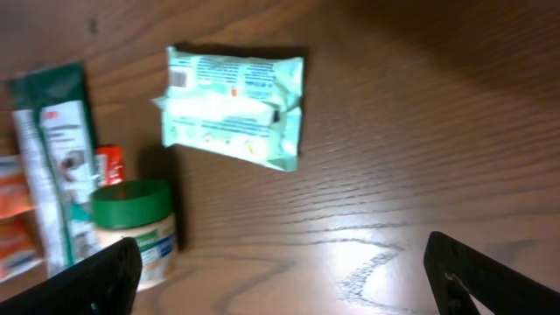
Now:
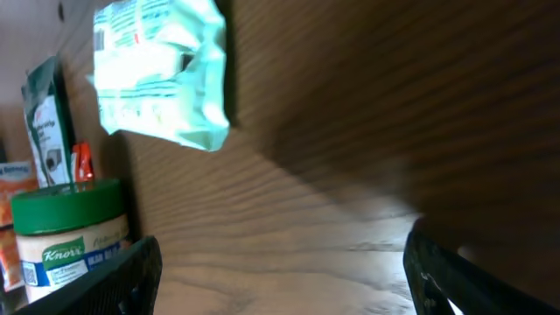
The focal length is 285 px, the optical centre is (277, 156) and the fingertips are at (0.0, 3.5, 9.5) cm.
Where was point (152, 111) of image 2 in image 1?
[244, 143]
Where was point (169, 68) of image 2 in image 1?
[265, 118]
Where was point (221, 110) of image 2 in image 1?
[295, 146]
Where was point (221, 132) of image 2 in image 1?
[292, 159]
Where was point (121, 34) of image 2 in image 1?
[210, 82]
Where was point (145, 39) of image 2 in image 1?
[246, 96]
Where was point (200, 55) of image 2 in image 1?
[287, 112]
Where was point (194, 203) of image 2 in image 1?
[250, 202]
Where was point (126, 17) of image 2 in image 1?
[224, 76]
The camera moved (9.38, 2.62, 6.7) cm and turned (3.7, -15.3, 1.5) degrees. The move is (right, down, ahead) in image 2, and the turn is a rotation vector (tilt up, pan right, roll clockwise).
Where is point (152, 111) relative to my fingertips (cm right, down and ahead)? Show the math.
In image 1: (244, 143)
Lens distortion: small
Corrected for the turn = (244, 143) rotated by (-3.7, 15.3, -1.5) degrees = (321, 161)
Shift in x = 321 - 152 = 169 px
Pixels from centre = 321 - 277 = 44 px
Depth = (focal length · move right - pixels from centre · move ahead) / shift = (285 · 9.38 - 44 · 6.7) / 169 = (2673.3 - 294.8) / 169 = 2378.5 / 169 = 14.1 cm
Right of the camera = (x - centre x) · depth / focal length = (152 - 277) · 14.1 / 285 = -6.2 cm
Down from the camera = (y - centre y) · depth / focal length = (111 - 156) · 14.1 / 285 = -2.2 cm
From the fingertips = (right, down, depth) - fingertips = (-6.2, -2.2, 14.1) - (0.0, 3.5, 9.5) = (-6.2, -5.7, 4.6) cm
Between the fingers? no
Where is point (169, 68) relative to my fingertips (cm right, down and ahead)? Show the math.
In image 1: (265, 118)
Lens distortion: small
Corrected for the turn = (265, 118) rotated by (-3.7, 15.3, -1.5) degrees = (341, 135)
Shift in x = 341 - 169 = 172 px
Pixels from centre = 341 - 277 = 64 px
Depth = (focal length · move right - pixels from centre · move ahead) / shift = (285 · 9.38 - 64 · 6.7) / 172 = (2673.3 - 428.8) / 172 = 2244.5 / 172 = 13.0 cm
Right of the camera = (x - centre x) · depth / focal length = (169 - 277) · 13.0 / 285 = -4.9 cm
Down from the camera = (y - centre y) · depth / focal length = (68 - 156) · 13.0 / 285 = -4.0 cm
From the fingertips = (right, down, depth) - fingertips = (-4.9, -4.0, 13.0) - (0.0, 3.5, 9.5) = (-4.9, -7.5, 3.5) cm
Between the fingers? no
